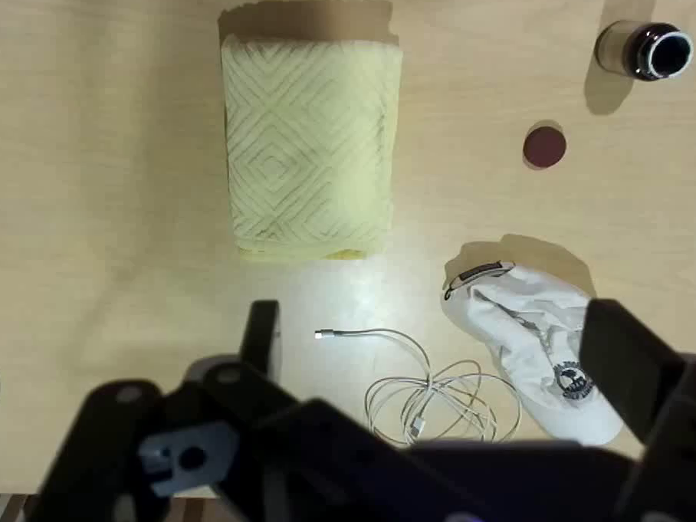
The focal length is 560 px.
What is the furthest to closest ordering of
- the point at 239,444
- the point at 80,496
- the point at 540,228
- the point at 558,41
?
1. the point at 540,228
2. the point at 558,41
3. the point at 239,444
4. the point at 80,496

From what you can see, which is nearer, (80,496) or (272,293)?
(80,496)

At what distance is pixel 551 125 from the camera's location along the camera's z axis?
570mm

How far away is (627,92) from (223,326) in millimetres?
488

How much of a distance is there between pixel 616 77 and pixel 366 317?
354 mm

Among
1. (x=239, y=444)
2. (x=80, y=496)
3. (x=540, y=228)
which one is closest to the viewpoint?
(x=80, y=496)

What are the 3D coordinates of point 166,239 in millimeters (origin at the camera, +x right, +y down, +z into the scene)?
(-195, -23, 597)

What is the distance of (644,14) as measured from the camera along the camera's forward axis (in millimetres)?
532

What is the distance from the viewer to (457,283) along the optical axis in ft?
2.072

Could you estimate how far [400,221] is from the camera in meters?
0.604

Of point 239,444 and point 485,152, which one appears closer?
point 239,444

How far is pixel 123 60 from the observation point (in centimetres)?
52.0

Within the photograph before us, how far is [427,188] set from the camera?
59.0 centimetres

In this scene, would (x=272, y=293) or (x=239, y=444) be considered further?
(x=272, y=293)

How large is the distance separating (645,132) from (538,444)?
1.878 feet

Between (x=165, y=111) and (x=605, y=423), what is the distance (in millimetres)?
578

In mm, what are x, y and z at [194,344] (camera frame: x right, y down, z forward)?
(-181, 99, 654)

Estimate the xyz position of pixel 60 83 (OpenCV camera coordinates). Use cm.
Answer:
(-27.1, -16.7, 52.5)

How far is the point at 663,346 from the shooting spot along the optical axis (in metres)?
0.132

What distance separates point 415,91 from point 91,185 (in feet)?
1.113

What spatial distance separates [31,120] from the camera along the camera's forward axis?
0.537 metres

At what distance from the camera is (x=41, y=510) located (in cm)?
7.9

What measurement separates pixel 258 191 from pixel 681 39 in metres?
0.384
